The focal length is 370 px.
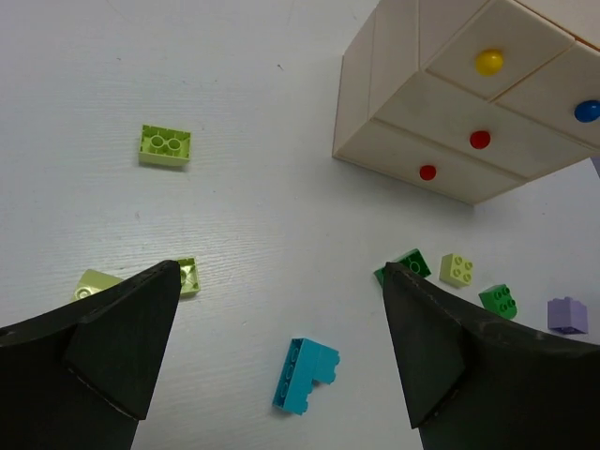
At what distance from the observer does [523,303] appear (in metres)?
0.496

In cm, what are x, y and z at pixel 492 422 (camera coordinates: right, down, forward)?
(3.8, 3.7, 6.9)

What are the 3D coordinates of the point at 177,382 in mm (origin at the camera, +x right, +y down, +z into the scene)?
(-101, 135, 319)

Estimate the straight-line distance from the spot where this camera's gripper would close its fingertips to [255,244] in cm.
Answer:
23.6

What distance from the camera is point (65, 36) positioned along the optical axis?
1.226ft

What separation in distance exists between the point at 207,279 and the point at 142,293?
0.802ft

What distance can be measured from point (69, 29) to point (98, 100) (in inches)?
3.41

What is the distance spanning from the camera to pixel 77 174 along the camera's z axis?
0.339 metres

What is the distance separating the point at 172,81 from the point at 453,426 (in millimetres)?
417

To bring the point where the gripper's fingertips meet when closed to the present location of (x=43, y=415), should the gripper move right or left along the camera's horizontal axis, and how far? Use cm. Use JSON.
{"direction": "left", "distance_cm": 4.4}

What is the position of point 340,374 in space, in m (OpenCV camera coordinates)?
(0.049, 0.149, 0.374)

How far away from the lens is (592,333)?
528 millimetres

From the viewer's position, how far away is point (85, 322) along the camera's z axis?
0.278ft

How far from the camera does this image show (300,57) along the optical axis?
18.93 inches

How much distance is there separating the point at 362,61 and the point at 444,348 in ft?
1.371

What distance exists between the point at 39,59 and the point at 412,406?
43.6cm

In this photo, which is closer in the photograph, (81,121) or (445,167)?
(81,121)

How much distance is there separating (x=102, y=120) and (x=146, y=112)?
0.043 metres

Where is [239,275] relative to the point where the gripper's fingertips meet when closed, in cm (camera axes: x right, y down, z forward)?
(-4.8, 3.0, 21.8)

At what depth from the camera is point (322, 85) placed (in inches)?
18.95

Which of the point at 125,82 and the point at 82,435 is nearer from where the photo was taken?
the point at 82,435

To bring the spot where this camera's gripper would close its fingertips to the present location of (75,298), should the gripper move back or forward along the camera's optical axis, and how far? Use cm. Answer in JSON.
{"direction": "forward", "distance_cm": 14.3}

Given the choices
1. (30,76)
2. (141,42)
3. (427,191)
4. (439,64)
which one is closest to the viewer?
(439,64)

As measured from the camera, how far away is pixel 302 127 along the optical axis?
0.449 metres

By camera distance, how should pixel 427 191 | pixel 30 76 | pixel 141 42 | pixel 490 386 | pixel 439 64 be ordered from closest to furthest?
1. pixel 490 386
2. pixel 439 64
3. pixel 30 76
4. pixel 141 42
5. pixel 427 191

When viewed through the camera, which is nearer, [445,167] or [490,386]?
[490,386]

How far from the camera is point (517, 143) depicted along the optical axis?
14.93 inches
